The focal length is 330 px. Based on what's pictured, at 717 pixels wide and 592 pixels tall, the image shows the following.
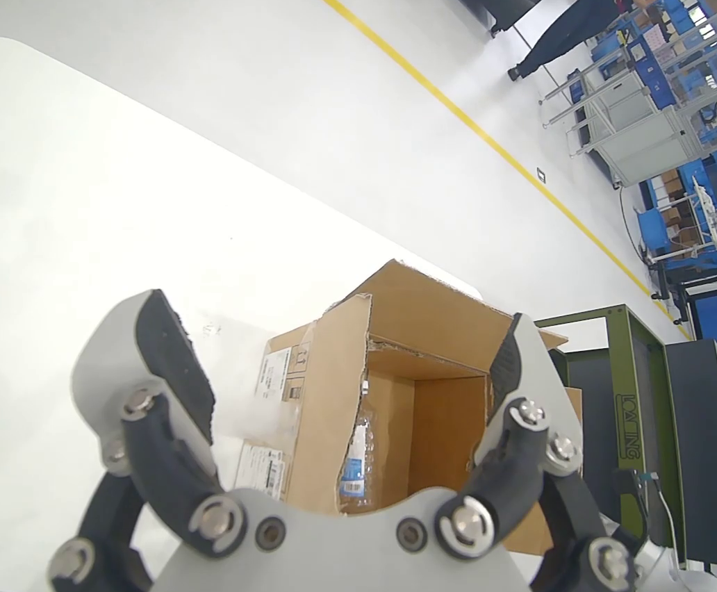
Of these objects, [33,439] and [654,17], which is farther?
[654,17]

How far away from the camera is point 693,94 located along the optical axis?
3.165 metres

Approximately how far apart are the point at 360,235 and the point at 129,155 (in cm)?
38.8

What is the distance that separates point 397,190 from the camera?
1.682 metres

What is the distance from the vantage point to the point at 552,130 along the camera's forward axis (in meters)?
3.197

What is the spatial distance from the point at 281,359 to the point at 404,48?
233.7 centimetres

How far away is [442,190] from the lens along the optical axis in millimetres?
1909

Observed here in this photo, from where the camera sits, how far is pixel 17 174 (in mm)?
348

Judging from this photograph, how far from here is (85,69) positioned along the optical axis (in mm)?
944

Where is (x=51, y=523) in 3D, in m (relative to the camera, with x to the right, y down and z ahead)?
(-0.316, 0.235, 0.298)

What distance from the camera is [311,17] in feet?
5.289

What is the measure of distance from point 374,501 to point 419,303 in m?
0.362

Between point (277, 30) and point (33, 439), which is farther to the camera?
point (277, 30)

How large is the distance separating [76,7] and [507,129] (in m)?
2.682

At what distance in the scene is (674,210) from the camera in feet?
13.554

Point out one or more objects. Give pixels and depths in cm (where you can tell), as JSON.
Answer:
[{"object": "box", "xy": [430, 340], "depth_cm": 40.5}, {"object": "water bottle", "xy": [357, 457]}]

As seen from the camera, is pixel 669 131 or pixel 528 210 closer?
pixel 528 210

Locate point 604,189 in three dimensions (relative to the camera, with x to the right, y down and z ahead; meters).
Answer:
(2.784, -1.206, 3.751)
